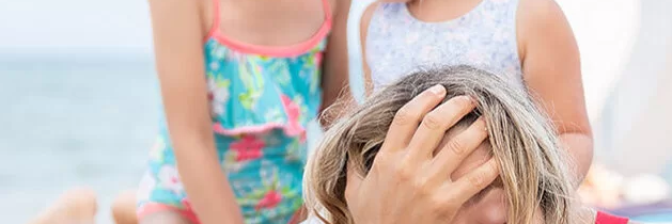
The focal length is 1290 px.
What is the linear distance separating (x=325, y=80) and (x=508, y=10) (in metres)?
0.81

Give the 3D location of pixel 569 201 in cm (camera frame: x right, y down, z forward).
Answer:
(35, 13, 194)

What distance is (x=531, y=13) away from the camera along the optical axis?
2.71m

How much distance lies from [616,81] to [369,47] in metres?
10.7

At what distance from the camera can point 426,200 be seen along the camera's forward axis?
68.8 inches

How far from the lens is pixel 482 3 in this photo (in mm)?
2764

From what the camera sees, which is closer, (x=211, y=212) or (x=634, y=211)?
(x=211, y=212)

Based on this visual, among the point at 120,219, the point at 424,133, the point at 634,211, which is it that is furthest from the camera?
the point at 634,211

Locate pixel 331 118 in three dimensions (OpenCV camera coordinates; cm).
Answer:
(-1, 2, 316)

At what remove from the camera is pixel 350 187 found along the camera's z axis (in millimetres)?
1915

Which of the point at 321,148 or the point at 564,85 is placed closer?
the point at 321,148

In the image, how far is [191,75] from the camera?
3121mm

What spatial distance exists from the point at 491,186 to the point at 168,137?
1.71 m

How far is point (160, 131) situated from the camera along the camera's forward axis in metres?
3.54

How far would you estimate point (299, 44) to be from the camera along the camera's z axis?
326cm

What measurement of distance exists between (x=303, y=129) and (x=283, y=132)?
75 millimetres

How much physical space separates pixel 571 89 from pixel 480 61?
0.20 meters

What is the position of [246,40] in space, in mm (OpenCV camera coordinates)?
(-226, -182, 3237)

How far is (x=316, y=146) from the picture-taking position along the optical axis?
2008 millimetres

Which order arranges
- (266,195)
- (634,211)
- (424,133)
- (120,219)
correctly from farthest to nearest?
(634,211)
(120,219)
(266,195)
(424,133)

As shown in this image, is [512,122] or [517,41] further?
[517,41]

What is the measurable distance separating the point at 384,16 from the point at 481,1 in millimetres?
272

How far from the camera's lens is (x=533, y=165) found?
1843mm
